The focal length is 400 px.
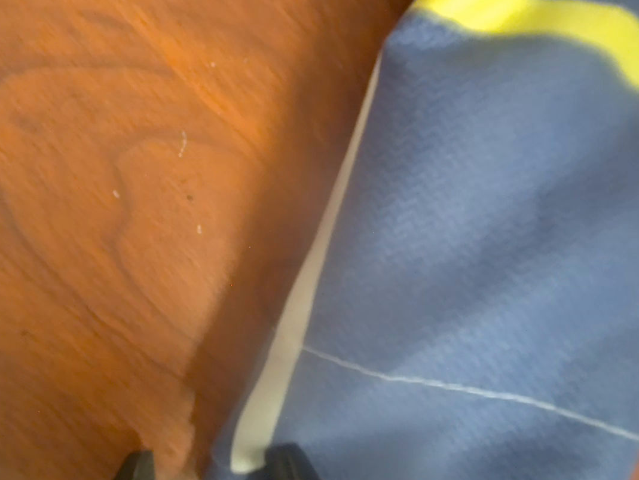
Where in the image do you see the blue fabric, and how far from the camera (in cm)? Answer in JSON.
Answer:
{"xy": [521, 237], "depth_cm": 9.8}

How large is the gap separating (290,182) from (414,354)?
0.04 meters

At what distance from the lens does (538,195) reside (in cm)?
9.9

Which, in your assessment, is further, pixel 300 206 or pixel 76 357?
pixel 300 206

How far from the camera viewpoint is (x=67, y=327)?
0.08 m

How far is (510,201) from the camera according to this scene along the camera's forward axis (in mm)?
97

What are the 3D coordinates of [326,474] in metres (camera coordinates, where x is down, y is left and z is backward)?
(0.050, 0.000, -0.096)

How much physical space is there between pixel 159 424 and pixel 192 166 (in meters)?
0.06

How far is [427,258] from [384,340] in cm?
1.9

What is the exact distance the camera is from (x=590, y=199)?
104mm

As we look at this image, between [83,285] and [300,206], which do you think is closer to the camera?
[83,285]

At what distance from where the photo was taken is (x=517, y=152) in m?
0.10

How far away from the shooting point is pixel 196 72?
0.09 meters

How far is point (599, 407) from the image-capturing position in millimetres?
113

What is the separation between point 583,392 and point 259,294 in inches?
3.03

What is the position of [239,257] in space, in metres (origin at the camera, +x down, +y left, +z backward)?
(0.004, 0.020, -0.097)

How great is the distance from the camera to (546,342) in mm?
104
